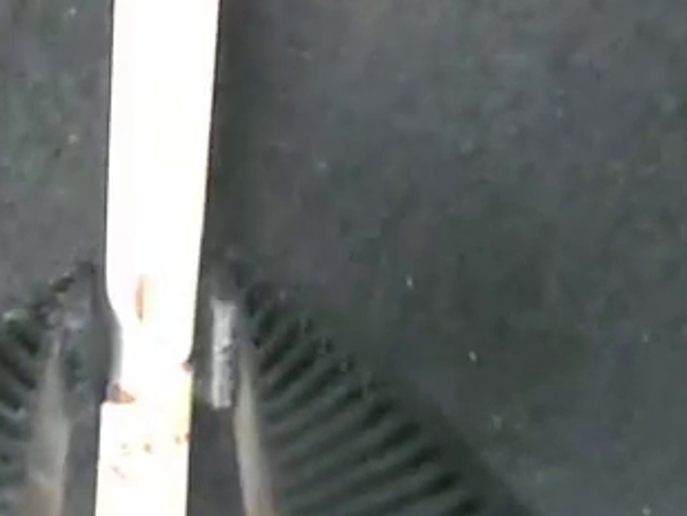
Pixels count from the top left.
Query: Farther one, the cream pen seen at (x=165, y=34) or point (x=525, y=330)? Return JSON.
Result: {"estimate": "point (x=525, y=330)"}
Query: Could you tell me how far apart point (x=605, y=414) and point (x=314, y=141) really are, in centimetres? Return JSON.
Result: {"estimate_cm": 5.9}
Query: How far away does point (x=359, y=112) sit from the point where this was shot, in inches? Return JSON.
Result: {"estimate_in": 5.0}
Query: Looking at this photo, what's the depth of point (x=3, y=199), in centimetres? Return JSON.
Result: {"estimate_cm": 12.6}
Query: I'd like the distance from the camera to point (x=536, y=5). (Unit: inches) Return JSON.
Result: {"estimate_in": 5.0}
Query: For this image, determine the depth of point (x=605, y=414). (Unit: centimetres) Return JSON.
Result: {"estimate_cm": 15.0}
